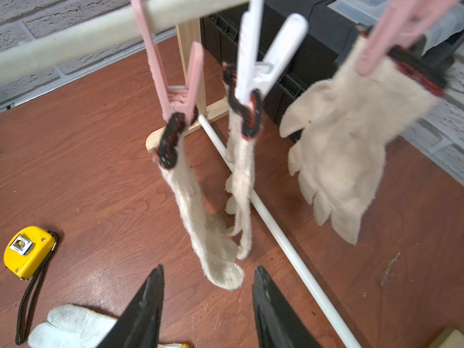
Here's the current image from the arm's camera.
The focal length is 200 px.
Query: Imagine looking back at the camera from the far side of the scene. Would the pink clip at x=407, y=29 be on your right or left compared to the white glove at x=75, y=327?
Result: Left
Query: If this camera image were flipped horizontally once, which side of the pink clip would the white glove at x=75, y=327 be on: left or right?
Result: Right
